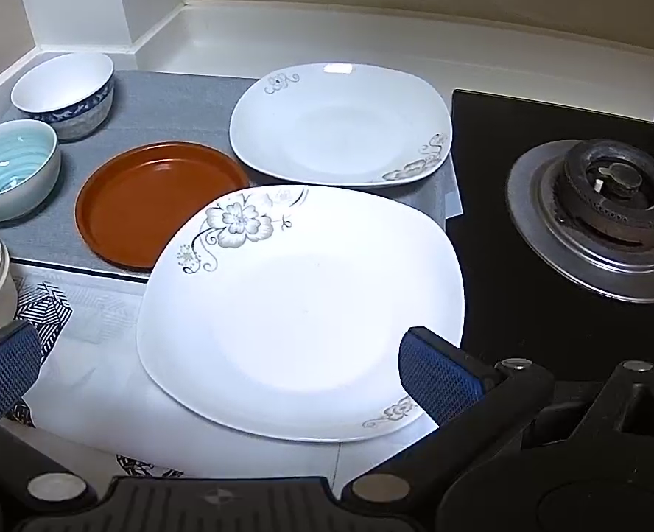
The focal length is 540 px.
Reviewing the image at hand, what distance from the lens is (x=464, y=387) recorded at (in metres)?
0.105

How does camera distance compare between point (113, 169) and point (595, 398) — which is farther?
point (113, 169)

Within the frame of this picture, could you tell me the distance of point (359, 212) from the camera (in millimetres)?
416

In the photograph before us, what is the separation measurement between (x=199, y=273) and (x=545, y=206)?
289mm

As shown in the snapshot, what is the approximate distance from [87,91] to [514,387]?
1.836 ft

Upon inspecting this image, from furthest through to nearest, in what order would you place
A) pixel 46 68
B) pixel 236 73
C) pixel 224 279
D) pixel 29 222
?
1. pixel 236 73
2. pixel 46 68
3. pixel 29 222
4. pixel 224 279

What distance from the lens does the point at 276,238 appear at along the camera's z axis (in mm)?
416

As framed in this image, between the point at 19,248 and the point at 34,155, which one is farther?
the point at 34,155

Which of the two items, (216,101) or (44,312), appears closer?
(44,312)

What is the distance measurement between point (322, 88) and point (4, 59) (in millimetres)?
375

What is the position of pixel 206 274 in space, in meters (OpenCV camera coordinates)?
(-0.085, 0.006, 0.387)

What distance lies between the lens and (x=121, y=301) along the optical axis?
38.2cm

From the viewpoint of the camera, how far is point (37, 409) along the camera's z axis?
1.021 feet

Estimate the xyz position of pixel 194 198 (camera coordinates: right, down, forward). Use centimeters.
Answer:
(-11.3, -5.7, 45.6)

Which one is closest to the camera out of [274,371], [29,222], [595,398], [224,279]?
[595,398]

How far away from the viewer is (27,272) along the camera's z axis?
15.65 inches

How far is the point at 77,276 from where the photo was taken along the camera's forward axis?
0.396m

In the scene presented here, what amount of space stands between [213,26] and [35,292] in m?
0.443

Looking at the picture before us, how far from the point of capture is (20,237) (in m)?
0.423

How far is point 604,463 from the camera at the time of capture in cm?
6.4

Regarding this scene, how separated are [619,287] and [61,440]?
1.334 feet

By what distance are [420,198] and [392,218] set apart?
52 millimetres

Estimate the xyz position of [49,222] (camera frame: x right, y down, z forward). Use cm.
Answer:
(-24.1, -3.5, 43.7)
